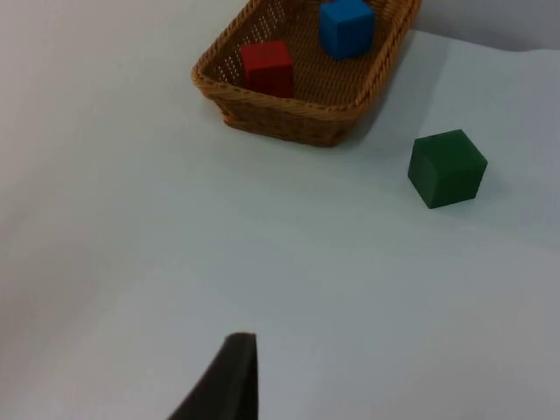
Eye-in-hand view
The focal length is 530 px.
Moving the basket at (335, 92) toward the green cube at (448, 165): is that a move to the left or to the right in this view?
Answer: right
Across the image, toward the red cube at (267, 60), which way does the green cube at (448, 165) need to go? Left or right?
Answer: left
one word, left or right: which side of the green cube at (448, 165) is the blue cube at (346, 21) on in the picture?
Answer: left
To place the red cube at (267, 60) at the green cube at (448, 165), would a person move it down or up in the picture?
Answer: down
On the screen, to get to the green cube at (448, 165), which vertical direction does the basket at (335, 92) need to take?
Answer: down
